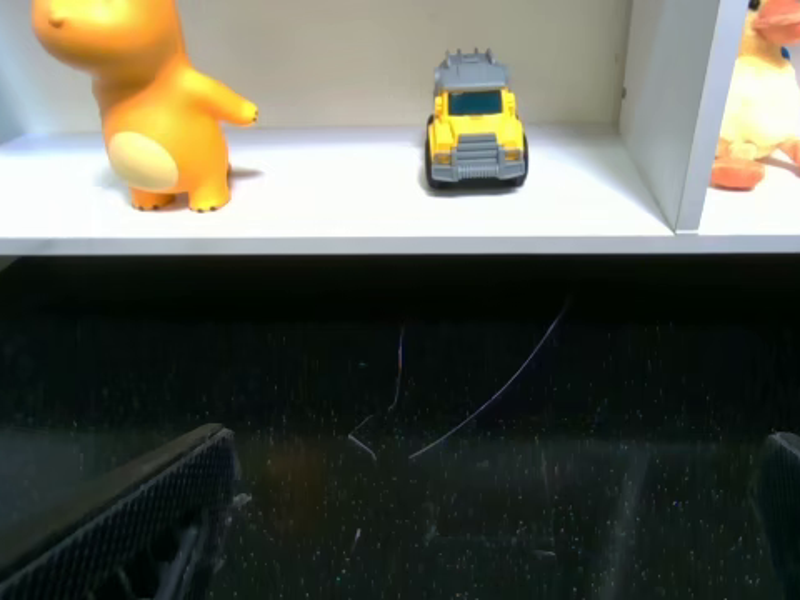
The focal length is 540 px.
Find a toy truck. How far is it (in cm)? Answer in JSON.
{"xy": [477, 140], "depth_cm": 31.6}
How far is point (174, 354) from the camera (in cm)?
37.7
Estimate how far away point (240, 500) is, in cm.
27.3
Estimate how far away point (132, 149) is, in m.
0.30
